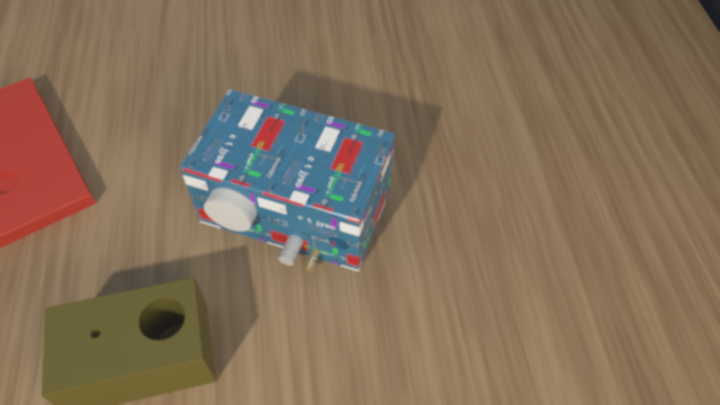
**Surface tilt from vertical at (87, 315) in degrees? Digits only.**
90

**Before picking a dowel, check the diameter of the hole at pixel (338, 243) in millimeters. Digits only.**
14

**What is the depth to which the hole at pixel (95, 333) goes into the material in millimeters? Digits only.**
5

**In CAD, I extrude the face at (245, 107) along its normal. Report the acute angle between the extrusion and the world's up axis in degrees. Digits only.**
0

